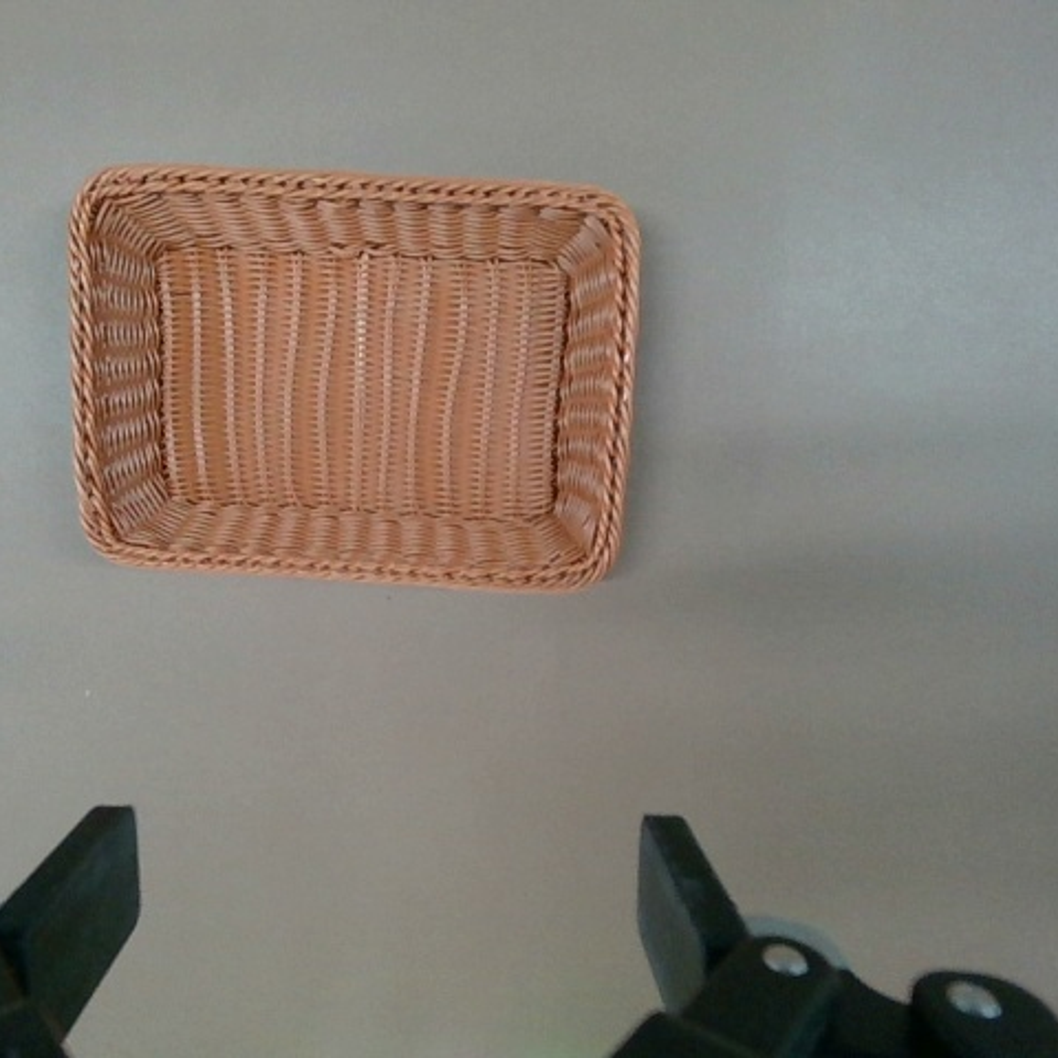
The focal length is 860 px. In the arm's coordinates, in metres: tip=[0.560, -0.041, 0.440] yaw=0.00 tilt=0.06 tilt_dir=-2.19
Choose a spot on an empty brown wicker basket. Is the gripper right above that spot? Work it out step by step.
Empty brown wicker basket: at (362, 186)
Going straight down, the gripper lands at: (451, 543)
Error right in the picture ≈ -0.049 m
Error up in the picture ≈ 0.225 m
Picture right, in the arm's axes = (cos(yaw), sin(yaw)) = (cos(0.00), sin(0.00)) = (1.000, 0.000)
Picture up, in the arm's axes = (-sin(yaw), cos(yaw)) = (0.000, 1.000)
Move = error right · picture right + error up · picture up = -0.049 · (1.000, 0.000) + 0.225 · (0.000, 1.000) = (-0.049, 0.225) m
Target = tip + move = (0.560, -0.041) + (-0.049, 0.225) = (0.511, 0.184) m
Length of the move = √((-0.049)² + 0.225²) = 0.230 m
Lined up (within 0.02 m)? 0.230 ≥ 0.02, so no
